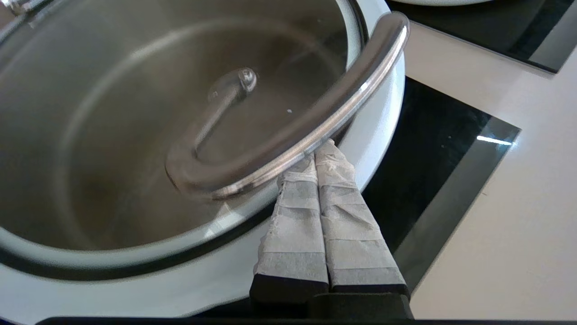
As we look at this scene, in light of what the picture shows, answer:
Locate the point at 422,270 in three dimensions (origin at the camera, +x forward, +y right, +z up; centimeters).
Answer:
(24.8, 11.3, -8.8)

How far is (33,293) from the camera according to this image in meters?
0.145

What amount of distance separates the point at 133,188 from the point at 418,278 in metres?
0.278

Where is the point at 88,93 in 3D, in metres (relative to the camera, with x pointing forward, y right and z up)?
(0.305, -0.209, 0.075)

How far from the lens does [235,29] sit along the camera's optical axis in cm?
32.9

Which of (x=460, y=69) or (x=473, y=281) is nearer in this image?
(x=473, y=281)

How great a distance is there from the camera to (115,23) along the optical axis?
302mm

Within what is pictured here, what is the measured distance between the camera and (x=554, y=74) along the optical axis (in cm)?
32.3

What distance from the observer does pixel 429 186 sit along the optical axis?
28.0 centimetres

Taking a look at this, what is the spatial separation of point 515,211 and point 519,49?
0.202m

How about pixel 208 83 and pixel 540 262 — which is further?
pixel 208 83

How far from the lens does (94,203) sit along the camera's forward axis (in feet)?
0.878

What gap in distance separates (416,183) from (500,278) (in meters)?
0.101

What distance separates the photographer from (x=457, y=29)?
0.360m

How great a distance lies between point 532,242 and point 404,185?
0.374 feet

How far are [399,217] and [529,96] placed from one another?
205mm

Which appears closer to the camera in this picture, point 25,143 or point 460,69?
point 25,143

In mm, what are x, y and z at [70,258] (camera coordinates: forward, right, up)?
(152, -114, -48)

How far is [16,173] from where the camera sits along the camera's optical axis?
0.235m

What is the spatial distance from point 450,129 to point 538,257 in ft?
0.445

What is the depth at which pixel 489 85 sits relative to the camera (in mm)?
326
